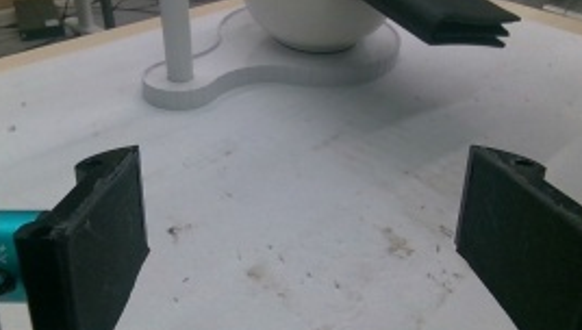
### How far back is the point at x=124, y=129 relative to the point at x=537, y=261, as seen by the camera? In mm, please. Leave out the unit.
234

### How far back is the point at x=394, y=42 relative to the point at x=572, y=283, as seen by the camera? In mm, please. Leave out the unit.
364

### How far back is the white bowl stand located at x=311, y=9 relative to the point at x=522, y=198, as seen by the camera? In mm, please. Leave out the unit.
272

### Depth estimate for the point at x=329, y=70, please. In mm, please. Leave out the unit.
381

